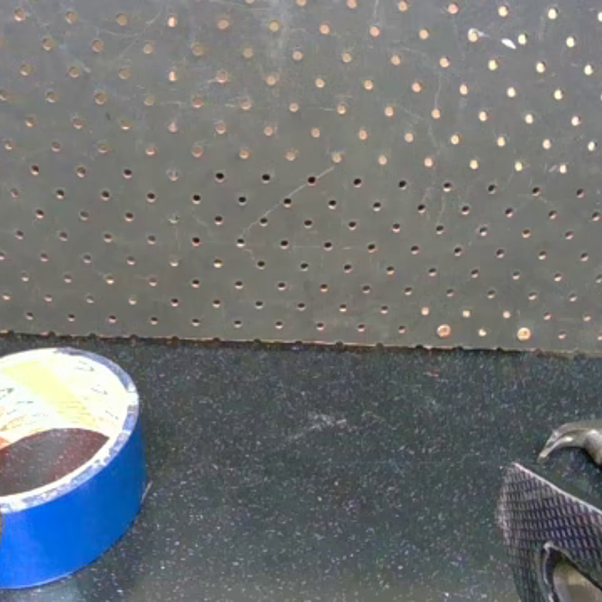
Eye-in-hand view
Would taping a card over the left half of the image leave the tape roll mostly uncovered?
[1] no [2] yes
Answer: 1
Which thirds line could the tape roll reach without crossing the centre of the frame: right or left?
[1] left [2] right
Answer: 1
